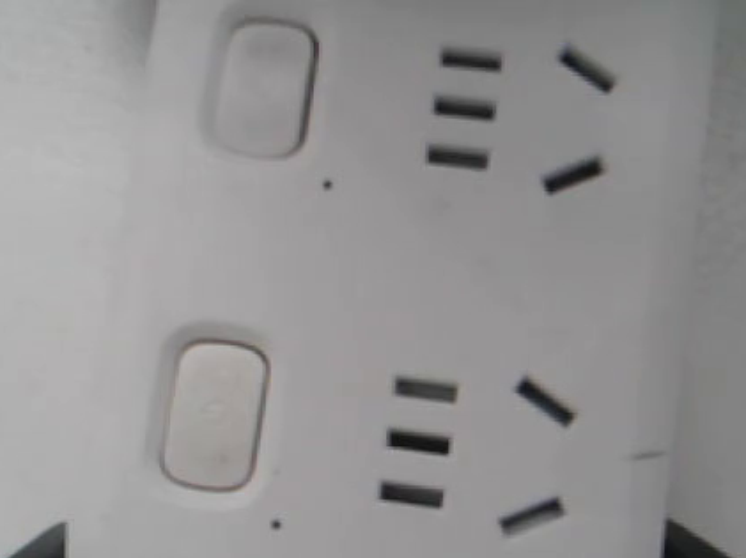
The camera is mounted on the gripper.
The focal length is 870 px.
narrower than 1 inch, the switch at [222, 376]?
Yes
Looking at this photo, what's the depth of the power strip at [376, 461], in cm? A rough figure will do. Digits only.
10
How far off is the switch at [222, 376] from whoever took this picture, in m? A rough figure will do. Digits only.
0.10
